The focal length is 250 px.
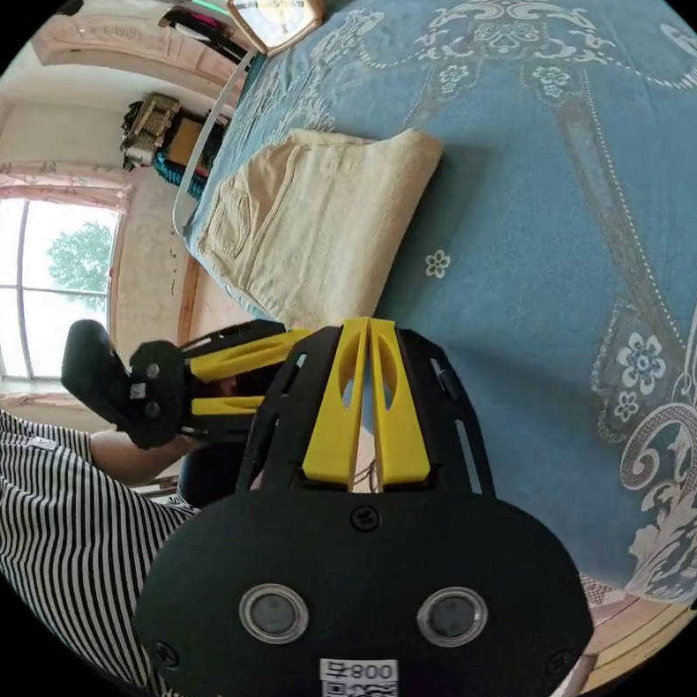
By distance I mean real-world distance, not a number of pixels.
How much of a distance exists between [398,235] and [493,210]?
0.094 m

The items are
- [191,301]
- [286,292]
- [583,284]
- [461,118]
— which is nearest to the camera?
[583,284]

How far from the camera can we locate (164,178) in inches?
81.08

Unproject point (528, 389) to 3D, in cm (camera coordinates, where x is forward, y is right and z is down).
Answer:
(16.1, 13.9, 3.5)

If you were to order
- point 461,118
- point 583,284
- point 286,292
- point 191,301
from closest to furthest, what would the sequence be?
1. point 583,284
2. point 461,118
3. point 286,292
4. point 191,301

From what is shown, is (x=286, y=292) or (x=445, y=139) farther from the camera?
(x=286, y=292)

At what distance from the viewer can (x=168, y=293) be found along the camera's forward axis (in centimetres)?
294.1

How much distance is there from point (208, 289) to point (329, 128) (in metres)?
3.042

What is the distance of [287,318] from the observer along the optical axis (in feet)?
1.188

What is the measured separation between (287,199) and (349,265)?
24.1cm

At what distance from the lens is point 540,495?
0.148 metres

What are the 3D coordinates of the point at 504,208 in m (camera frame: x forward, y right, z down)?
(0.165, 0.134, -0.119)

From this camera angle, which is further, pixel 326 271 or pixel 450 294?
pixel 326 271

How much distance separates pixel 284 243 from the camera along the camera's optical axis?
38.3 centimetres

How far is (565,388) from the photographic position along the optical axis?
0.140 m

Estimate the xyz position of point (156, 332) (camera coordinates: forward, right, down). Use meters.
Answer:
(3.060, -2.845, -0.181)

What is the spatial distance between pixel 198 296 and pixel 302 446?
3707 millimetres

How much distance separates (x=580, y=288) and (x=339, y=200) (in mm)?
296

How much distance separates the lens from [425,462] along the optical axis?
63 mm

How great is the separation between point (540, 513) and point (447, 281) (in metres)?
0.227

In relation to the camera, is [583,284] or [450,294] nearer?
[583,284]

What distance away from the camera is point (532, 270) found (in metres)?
0.155

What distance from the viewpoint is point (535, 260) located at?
15.3 centimetres
